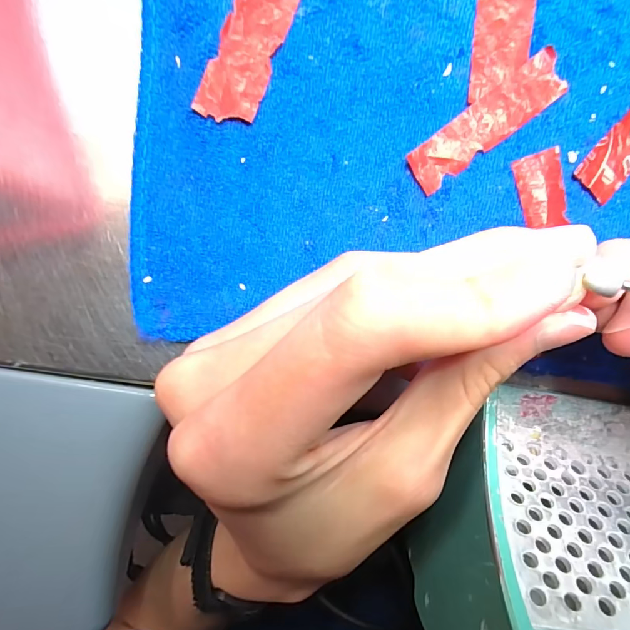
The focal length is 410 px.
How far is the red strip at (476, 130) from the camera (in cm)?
14.2
